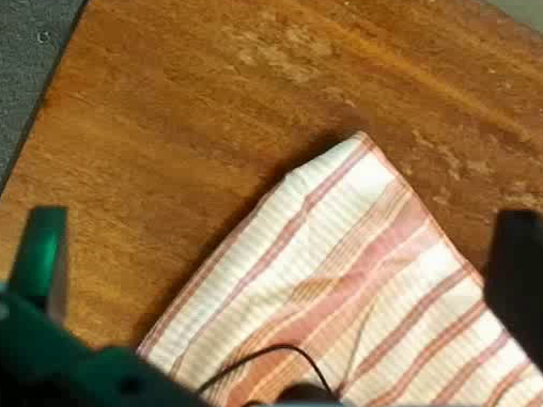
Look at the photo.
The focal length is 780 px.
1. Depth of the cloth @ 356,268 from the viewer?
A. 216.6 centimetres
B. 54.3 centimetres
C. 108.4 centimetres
B
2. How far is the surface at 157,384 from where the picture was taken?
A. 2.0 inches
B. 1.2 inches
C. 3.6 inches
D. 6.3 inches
C
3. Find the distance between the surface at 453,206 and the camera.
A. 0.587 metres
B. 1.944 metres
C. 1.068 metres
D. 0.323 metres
A
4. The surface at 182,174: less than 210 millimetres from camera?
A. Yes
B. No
B
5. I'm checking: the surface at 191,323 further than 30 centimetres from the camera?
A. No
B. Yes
B
